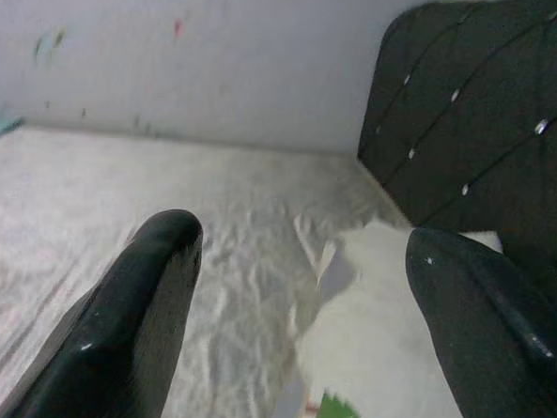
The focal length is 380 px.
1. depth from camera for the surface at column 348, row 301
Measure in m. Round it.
0.53 m
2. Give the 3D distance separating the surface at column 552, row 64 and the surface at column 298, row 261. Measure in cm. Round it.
59 cm
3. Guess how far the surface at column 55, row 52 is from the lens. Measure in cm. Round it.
130 cm
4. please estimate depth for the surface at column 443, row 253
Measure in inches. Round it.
3 in
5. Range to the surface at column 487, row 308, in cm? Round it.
7 cm
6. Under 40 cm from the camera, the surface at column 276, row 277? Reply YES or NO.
NO
